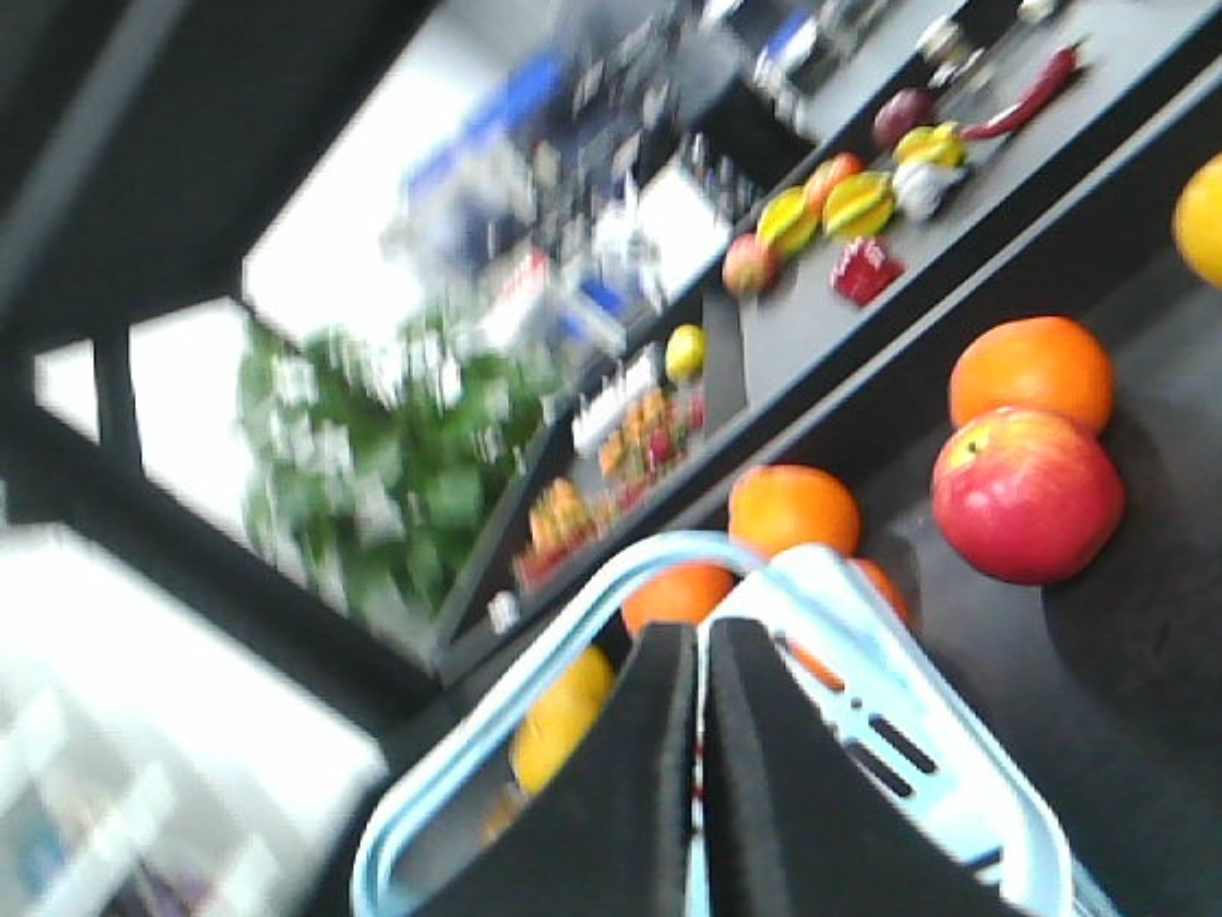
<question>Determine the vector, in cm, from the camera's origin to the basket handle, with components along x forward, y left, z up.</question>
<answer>(34.4, 8.3, -11.1)</answer>
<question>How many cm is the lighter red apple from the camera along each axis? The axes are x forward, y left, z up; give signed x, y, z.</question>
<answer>(55.5, -16.9, -2.7)</answer>
